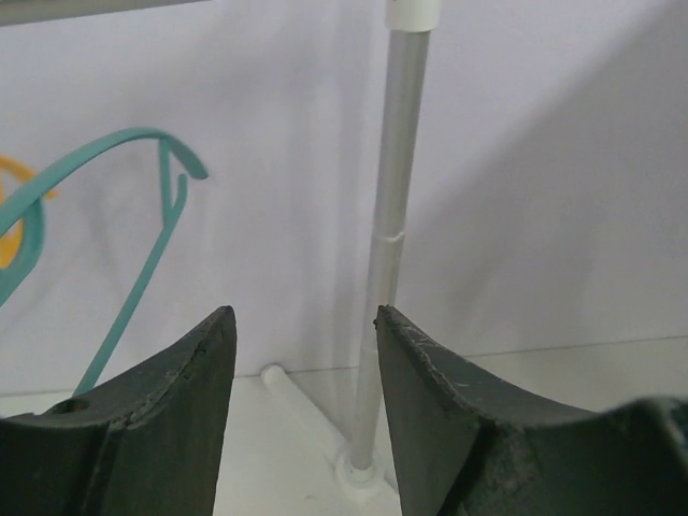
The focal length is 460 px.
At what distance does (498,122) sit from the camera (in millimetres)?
456

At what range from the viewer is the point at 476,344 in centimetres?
68.3

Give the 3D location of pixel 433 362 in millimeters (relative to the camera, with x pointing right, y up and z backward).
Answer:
(18, -22, -96)

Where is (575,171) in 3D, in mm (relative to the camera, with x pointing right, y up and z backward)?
(247, 92, -511)

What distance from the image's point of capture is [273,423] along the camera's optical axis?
595 millimetres

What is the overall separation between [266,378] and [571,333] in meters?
0.45

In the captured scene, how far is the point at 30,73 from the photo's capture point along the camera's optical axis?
35.6 cm

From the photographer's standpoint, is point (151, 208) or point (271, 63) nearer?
point (271, 63)

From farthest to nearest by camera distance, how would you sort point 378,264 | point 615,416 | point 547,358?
point 547,358 → point 378,264 → point 615,416

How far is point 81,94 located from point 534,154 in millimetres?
433

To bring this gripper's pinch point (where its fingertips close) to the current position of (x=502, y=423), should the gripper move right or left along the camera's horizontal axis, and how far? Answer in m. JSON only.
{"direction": "right", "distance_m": 0.030}

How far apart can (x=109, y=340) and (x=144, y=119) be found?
0.31m

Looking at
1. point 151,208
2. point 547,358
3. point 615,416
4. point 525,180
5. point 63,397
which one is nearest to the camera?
point 615,416

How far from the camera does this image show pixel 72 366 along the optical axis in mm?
585

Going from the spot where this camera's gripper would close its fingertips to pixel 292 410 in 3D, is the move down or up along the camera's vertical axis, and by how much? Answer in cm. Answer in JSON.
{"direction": "down", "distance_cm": 17.9}

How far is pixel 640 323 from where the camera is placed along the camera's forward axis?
2.326 ft

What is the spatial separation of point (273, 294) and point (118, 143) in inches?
9.56

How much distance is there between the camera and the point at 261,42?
37.2 cm

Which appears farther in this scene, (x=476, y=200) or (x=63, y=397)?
(x=63, y=397)

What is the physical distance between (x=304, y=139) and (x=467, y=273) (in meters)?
0.28

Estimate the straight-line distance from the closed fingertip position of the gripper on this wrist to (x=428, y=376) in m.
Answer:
0.07

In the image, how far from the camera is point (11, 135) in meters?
0.39

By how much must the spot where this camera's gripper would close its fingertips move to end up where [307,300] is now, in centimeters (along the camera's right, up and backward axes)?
(-3.3, -3.4, -42.3)

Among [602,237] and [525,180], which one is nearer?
[525,180]

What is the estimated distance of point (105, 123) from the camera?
0.39 m

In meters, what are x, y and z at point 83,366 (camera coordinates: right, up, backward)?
(-0.347, -0.144, -0.588)

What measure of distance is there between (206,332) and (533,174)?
469 mm
